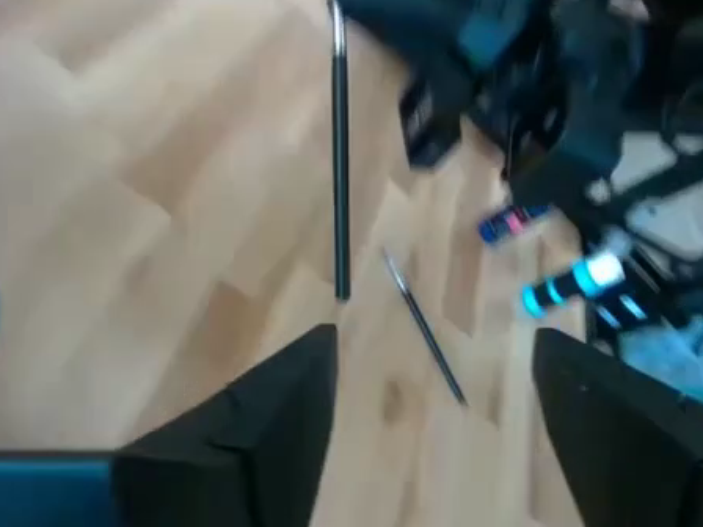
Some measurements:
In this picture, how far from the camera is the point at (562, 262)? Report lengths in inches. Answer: 25.0
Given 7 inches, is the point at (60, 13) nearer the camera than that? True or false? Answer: False
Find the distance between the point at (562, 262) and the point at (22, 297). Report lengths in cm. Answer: 57.4
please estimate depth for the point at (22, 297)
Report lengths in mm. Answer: 254
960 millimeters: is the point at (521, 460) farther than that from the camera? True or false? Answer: False
